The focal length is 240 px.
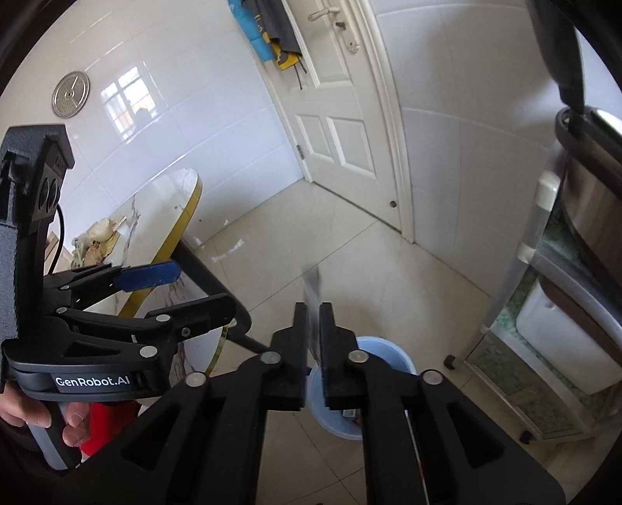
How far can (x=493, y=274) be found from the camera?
0.640 metres

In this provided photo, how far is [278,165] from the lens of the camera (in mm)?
1596

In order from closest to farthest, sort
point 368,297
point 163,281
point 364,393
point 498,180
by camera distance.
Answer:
point 364,393
point 163,281
point 498,180
point 368,297

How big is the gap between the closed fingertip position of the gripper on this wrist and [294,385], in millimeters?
62

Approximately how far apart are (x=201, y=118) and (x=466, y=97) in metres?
1.357

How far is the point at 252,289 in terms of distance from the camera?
1148mm

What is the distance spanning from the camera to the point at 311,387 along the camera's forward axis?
19.38 inches

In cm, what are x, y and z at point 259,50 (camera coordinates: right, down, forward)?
(-24.0, -96.9, 84.5)

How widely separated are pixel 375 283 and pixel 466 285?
0.379 meters

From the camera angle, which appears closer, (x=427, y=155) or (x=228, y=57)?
(x=427, y=155)

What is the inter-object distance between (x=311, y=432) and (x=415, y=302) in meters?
0.593

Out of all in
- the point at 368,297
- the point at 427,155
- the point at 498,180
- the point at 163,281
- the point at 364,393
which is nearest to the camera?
the point at 364,393

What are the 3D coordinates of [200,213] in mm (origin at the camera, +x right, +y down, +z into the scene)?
(-727, -249, 1477)

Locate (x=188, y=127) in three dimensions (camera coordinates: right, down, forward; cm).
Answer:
(-72.1, -73.4, 116.9)

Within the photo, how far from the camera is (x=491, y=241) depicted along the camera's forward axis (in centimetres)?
58.2

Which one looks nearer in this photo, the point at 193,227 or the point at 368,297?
the point at 368,297

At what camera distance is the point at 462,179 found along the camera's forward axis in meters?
0.566

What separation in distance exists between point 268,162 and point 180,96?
0.759 m

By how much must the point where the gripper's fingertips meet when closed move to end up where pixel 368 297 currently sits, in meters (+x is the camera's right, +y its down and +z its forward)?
(0.232, 0.151, 0.791)

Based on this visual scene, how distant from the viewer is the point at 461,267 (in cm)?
78.8

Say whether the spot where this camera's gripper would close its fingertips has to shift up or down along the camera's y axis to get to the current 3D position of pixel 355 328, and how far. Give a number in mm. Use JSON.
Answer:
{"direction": "down", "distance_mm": 253}

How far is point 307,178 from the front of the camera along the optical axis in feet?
5.416

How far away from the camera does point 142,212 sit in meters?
0.346

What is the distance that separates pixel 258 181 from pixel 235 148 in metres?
0.290

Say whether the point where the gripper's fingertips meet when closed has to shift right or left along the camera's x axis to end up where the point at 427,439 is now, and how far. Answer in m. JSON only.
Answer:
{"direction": "right", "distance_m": 0.033}

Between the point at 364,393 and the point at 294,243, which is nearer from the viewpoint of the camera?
the point at 364,393

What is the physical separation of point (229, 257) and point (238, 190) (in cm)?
47.9
